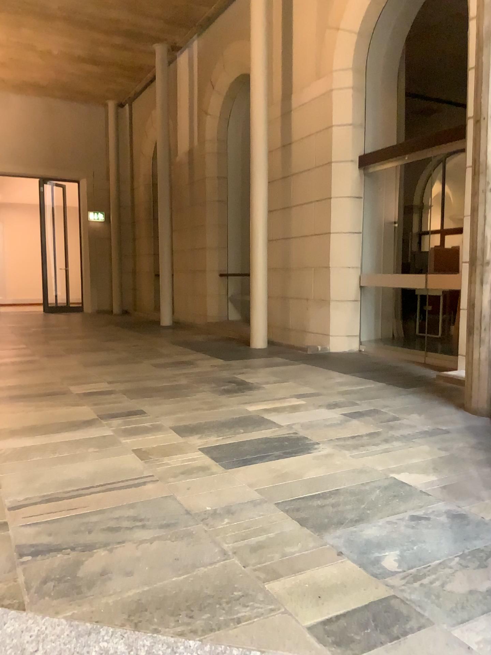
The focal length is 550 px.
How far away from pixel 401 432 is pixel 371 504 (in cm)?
99

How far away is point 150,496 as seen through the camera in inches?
84.7

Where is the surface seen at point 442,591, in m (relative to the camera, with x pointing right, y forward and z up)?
(0.55, 1.50, -0.75)

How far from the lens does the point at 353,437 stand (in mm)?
2912

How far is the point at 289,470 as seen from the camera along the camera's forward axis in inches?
96.0

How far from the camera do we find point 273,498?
2133 mm

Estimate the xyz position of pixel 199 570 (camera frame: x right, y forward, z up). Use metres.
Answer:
(-0.13, 1.62, -0.74)

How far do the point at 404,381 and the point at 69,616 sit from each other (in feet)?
11.1

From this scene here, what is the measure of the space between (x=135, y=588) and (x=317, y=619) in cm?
51

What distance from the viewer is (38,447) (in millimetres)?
2730

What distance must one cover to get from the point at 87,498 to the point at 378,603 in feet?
3.88

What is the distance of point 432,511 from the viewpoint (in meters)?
2.01

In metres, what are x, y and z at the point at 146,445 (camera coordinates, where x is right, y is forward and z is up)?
(-0.50, 2.79, -0.64)

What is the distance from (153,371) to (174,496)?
8.76 feet

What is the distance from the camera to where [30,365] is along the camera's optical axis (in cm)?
490

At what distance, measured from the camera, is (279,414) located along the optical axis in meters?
3.41

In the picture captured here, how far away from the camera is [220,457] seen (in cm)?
261
